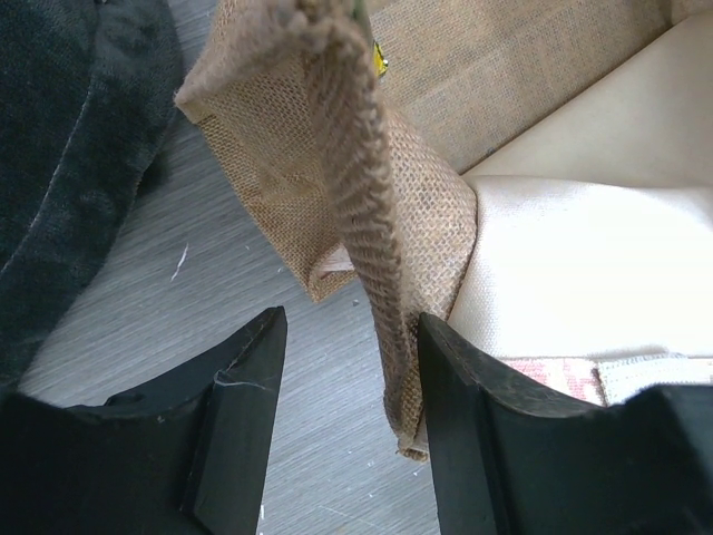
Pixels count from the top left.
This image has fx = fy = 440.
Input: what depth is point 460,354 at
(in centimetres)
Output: 10.2 centimetres.
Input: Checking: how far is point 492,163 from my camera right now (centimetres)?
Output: 29.0 centimetres.
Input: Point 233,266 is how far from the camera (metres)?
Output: 0.274 metres.
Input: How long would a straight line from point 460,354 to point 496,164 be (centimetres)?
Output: 21.8 centimetres.
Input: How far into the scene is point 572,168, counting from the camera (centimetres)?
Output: 28.0 centimetres.
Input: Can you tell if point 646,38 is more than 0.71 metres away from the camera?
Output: No.
